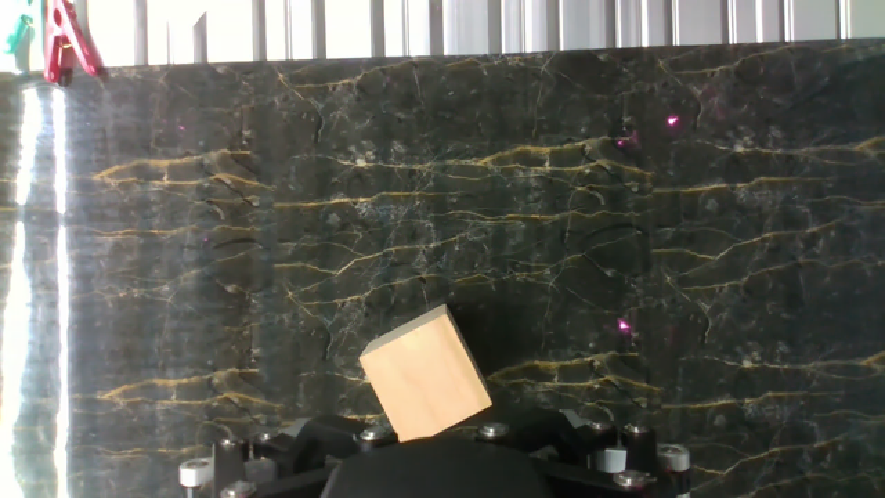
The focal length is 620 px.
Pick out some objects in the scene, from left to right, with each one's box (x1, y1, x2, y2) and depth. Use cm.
red clothespin: [44, 0, 102, 86], 42.0 cm
wooden block: [360, 306, 491, 441], 37.0 cm

